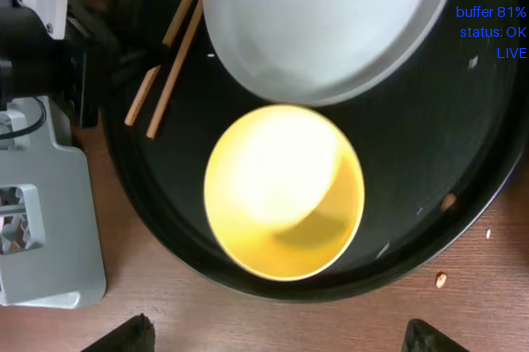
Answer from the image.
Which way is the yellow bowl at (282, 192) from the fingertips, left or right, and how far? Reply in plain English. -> The lateral move that lines the hand up with the yellow bowl at (282, 192) is 0.3 cm to the right.
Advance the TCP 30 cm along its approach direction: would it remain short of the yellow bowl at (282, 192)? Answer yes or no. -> No
